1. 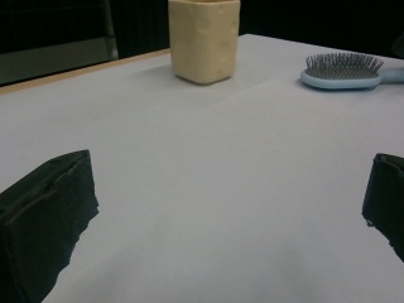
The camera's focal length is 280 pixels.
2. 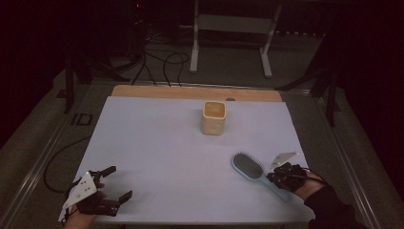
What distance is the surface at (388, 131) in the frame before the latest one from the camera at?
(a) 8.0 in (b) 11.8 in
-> b
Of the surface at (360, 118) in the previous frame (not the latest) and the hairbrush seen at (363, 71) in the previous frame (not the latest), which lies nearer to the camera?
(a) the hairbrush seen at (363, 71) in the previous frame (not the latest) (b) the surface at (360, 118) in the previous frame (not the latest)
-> b
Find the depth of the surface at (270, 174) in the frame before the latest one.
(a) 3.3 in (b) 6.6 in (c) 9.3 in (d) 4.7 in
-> c
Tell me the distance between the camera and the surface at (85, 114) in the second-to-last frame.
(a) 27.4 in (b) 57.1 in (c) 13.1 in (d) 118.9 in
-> c
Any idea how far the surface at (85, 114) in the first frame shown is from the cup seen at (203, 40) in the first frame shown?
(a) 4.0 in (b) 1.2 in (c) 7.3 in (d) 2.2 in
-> c
